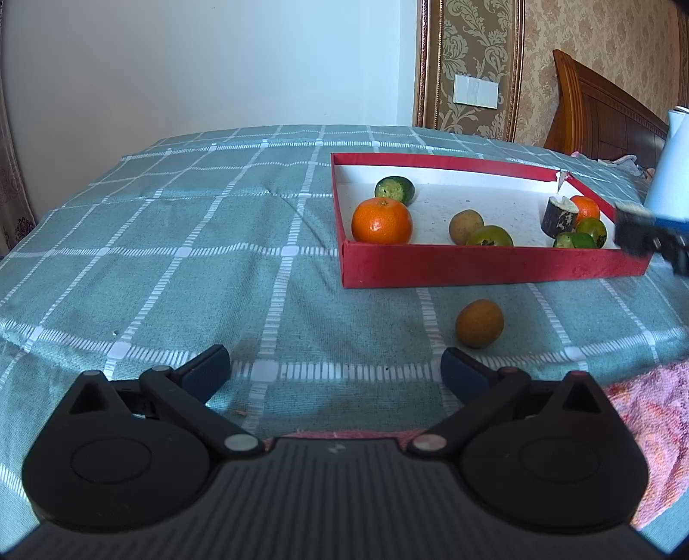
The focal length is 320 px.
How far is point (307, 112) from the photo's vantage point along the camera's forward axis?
805mm

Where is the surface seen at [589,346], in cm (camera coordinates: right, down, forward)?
(16.2, 4.7, 15.4)

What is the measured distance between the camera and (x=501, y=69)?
75.6 cm

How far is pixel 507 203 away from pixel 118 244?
400 mm

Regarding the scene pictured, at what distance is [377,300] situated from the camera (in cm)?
19.2

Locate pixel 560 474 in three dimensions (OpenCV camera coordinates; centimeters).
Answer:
(4.2, 3.8, 4.0)

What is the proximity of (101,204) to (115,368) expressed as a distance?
0.278 meters

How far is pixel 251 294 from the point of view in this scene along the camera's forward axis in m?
0.195

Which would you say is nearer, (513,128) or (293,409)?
(293,409)

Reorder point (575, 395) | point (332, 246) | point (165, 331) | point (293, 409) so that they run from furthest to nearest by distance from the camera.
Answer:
point (332, 246) > point (165, 331) > point (293, 409) > point (575, 395)

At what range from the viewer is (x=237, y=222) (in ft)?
0.896

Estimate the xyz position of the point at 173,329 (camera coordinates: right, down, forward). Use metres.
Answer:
(-0.094, 0.033, 0.168)

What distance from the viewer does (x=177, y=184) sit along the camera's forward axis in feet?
1.146

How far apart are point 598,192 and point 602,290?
0.351 m

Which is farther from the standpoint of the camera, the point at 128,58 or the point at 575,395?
the point at 128,58

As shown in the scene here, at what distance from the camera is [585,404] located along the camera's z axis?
6.1 cm

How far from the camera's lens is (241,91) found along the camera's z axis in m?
0.725

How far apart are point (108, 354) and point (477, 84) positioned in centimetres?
103.3

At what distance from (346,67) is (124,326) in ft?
2.790

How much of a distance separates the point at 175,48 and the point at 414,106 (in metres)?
0.666

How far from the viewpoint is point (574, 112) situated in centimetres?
81.2

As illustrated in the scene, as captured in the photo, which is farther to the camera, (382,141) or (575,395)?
(382,141)

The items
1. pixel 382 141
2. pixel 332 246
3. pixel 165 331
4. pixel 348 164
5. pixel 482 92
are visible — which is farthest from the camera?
pixel 482 92
